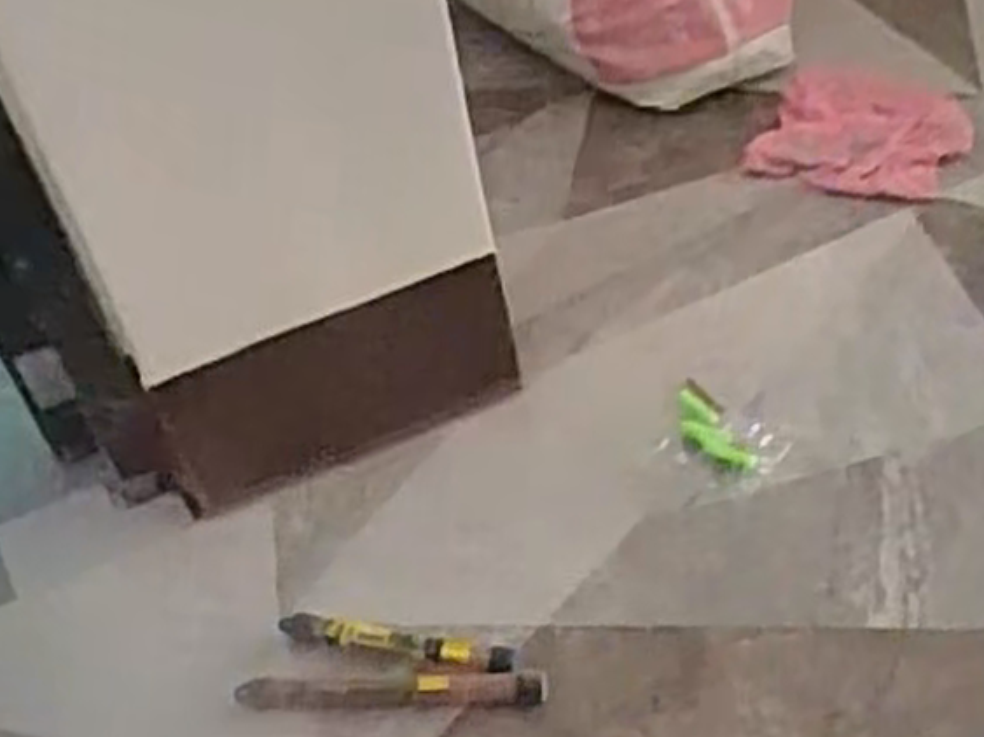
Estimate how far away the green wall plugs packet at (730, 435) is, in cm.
71.0
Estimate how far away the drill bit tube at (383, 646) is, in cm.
62.4
